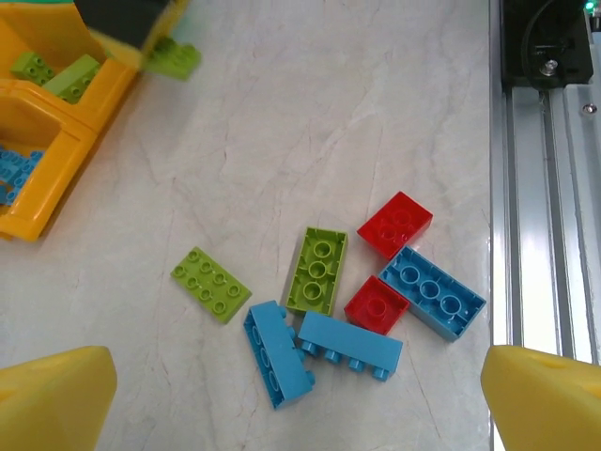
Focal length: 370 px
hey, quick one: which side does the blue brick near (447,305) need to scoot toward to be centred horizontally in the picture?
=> Left.
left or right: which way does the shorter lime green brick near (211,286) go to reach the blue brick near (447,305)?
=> Right.
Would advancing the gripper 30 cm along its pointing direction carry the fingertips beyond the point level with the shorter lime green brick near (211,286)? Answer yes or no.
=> Yes.
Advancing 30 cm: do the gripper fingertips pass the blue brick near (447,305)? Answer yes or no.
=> Yes.
